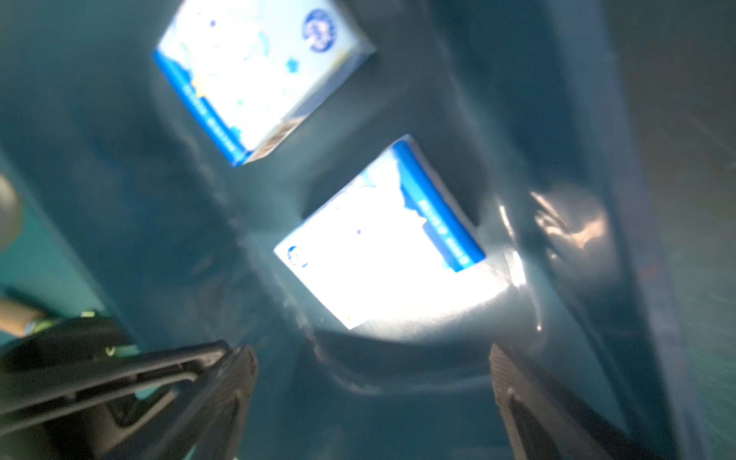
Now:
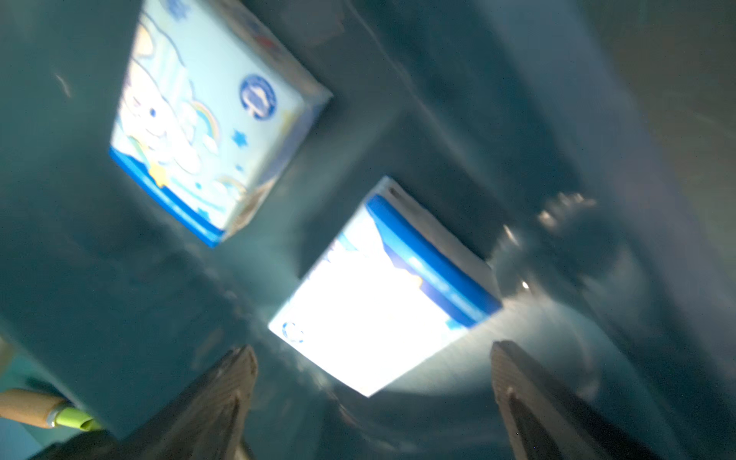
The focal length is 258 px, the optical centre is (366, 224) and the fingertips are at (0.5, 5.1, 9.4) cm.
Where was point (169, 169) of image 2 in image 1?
[213, 82]
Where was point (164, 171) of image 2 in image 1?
[208, 82]
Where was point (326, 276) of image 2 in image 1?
[342, 207]
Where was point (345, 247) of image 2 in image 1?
[364, 183]
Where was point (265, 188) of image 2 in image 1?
[295, 123]
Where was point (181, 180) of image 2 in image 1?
[224, 95]
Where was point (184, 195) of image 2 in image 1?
[222, 110]
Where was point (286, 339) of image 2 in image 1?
[288, 263]
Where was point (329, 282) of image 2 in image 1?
[343, 213]
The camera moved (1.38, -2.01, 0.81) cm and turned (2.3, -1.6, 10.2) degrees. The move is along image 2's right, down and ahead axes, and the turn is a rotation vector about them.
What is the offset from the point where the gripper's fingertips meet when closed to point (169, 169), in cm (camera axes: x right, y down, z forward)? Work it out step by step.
Match in image 1: (213, 82)
Lens distortion: small, but non-square pixels can throw off triangulation
Depth by eye ≈ 9.9 cm
Right of the camera = (x − centre x) × depth / focal length = (169 − 366) × 9.9 / 258 = -7.6 cm
Down from the camera = (y − centre y) × depth / focal length = (169 − 224) × 9.9 / 258 = -2.1 cm
From the fingertips = (right, down, depth) − fingertips = (-7.6, -2.1, 9.9) − (0.5, 5.1, 9.4) = (-8.1, -7.2, 0.5) cm
Is that point where the fingertips would close? no
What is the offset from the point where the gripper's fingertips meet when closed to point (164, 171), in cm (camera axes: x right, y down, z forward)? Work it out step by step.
Match in image 1: (208, 82)
Lens distortion: small, but non-square pixels can throw off triangulation
Depth by eye ≈ 10.0 cm
Right of the camera ≈ -7.8 cm
Down from the camera ≈ -1.9 cm
From the fingertips = (right, down, depth) − fingertips = (-7.8, -1.9, 10.0) − (0.5, 5.1, 9.4) = (-8.3, -7.0, 0.6) cm
Is that point where the fingertips would close? no
